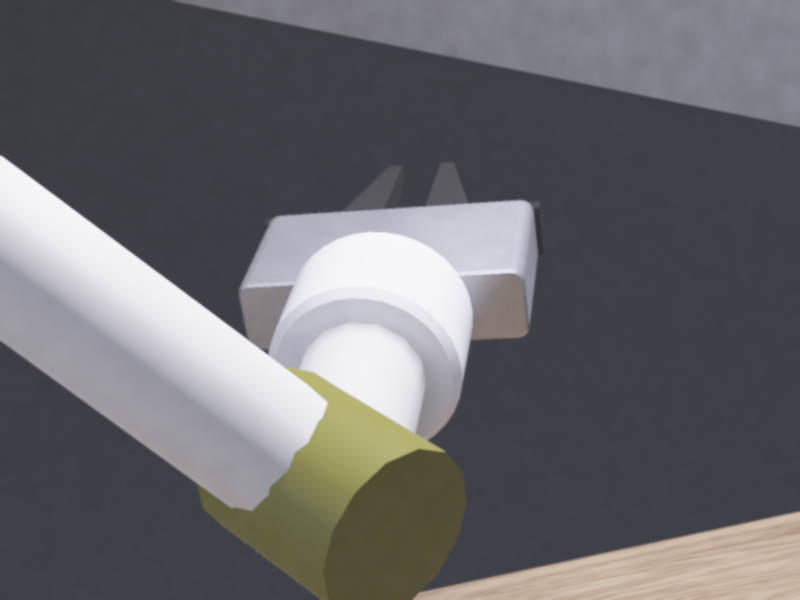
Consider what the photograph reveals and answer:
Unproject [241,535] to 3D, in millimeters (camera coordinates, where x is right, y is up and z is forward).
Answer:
(-50, -74, 497)

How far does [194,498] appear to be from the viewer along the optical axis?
2.073m

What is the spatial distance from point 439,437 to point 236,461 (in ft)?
5.864

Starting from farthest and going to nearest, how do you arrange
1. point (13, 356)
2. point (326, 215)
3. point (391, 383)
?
point (13, 356) → point (326, 215) → point (391, 383)

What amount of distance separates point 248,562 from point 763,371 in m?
0.963

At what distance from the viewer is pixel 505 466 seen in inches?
86.37

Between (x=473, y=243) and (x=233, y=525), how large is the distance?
0.170 meters

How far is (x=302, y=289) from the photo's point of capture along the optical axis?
56.7cm

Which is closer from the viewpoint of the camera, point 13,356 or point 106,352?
point 106,352

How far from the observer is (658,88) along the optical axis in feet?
12.221

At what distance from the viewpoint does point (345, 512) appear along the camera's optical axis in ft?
1.508

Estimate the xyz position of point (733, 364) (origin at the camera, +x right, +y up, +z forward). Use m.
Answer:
(0.531, -0.103, 2.517)

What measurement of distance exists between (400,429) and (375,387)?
1.32 inches

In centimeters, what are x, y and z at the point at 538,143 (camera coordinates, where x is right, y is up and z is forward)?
(29.8, 33.6, 339.8)

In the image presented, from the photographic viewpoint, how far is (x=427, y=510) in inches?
19.15

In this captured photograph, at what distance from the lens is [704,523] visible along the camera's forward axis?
209.5 centimetres

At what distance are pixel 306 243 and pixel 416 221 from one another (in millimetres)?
45

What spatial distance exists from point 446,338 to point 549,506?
1589 mm

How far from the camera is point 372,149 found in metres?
3.300

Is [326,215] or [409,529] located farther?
[326,215]

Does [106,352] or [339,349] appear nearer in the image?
[106,352]

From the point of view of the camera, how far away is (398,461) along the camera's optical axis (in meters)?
0.468

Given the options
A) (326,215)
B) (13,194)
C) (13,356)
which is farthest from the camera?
(13,356)
